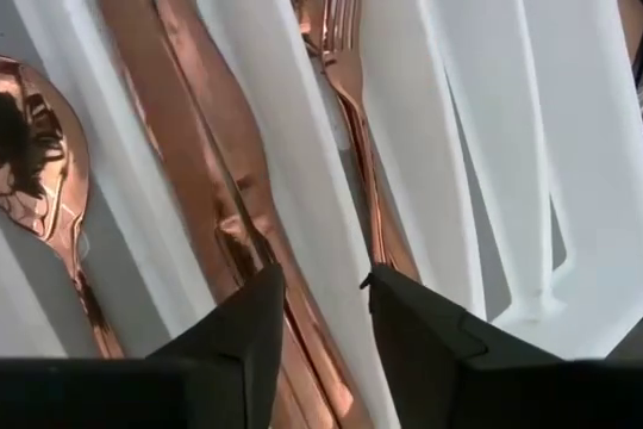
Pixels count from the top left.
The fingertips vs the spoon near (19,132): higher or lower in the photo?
In the photo, the fingertips appear lower than the spoon near (19,132).
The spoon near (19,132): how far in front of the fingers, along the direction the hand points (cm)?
The forward distance from the fingertips along the tool axis to the spoon near (19,132) is 1.3 cm.
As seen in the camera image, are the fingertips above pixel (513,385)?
Yes.
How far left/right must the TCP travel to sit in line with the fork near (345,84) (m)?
The lateral shift required before the jaws line up with the fork near (345,84) is 0.012 m right.
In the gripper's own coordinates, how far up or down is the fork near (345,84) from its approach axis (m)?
The gripper's vertical error to the fork near (345,84), expressed in its own frame, is 0.053 m up.
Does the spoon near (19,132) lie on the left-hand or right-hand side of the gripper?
For alignment with the spoon near (19,132), the direction of travel is left.
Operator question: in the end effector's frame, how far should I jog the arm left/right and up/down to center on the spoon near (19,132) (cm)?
To center the spoon near (19,132) on the tool axis, the gripper moves 8.8 cm left and 4.1 cm up.
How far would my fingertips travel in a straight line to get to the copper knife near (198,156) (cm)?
The separation between the fingertips and the copper knife near (198,156) measures 6.9 cm.
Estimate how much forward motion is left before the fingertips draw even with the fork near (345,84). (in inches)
For the fingertips to be even with the fork near (345,84), the arm must advance 3.2 in.
